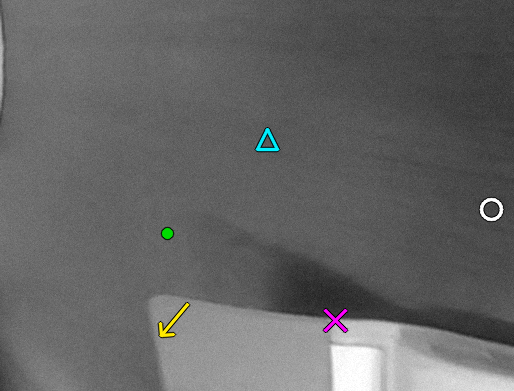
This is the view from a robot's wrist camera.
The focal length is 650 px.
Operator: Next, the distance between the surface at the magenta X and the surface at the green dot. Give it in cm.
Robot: approximately 7.8 centimeters
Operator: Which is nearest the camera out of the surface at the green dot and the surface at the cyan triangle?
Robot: the surface at the cyan triangle
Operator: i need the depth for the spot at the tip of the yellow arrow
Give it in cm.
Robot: approximately 24.3 centimeters
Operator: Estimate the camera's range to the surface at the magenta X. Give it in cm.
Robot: approximately 17.2 centimeters
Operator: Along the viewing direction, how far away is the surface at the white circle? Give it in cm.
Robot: approximately 13.3 centimeters
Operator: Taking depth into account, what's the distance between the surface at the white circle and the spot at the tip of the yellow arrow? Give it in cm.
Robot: approximately 14.9 centimeters
